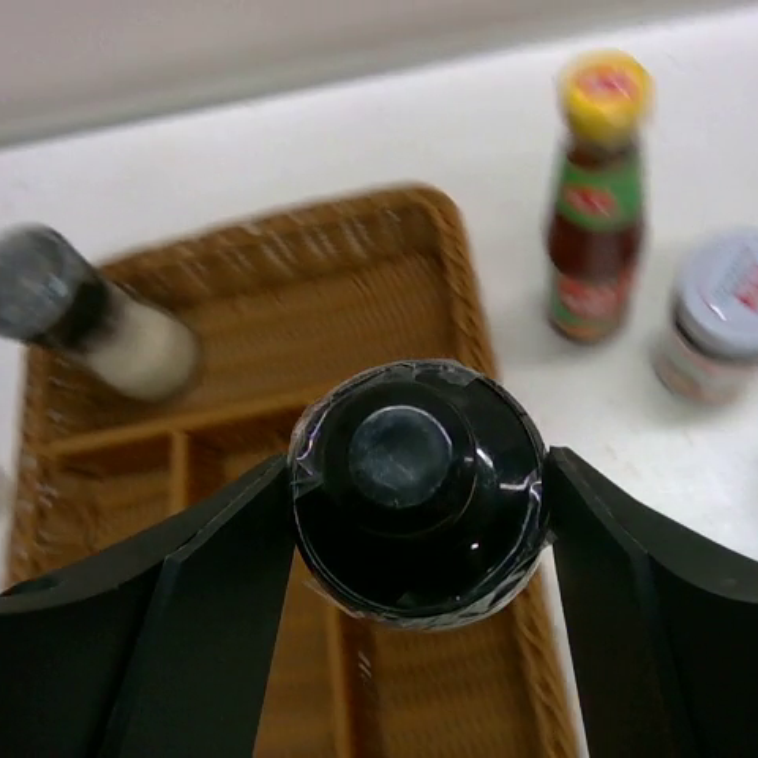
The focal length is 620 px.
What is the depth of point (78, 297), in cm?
31.9
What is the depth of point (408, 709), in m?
0.330
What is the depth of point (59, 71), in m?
0.523
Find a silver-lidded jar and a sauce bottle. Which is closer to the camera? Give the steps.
Silver-lidded jar: pixel (35, 292), depth ≈ 30.7 cm
Sauce bottle: pixel (596, 228), depth ≈ 27.9 cm
Comparison: 27.9 < 30.7
Closer: sauce bottle
